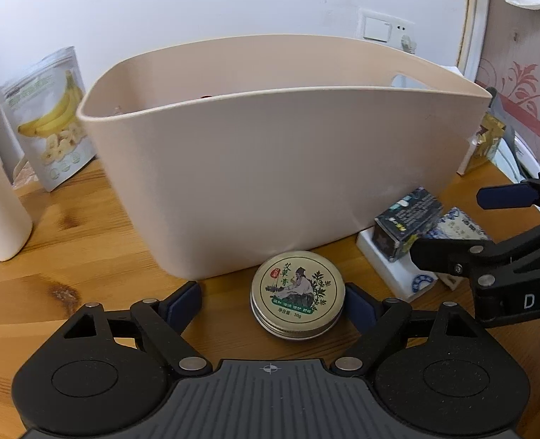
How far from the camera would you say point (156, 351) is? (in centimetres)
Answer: Its depth is about 6.7cm.
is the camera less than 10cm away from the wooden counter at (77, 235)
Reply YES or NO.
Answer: NO
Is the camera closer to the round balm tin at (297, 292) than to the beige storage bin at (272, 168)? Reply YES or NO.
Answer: NO
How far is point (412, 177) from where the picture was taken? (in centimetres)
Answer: 15.3cm, roughly.
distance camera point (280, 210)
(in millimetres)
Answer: It's about 126mm away.
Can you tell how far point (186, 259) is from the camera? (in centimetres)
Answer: 13.4cm, roughly.
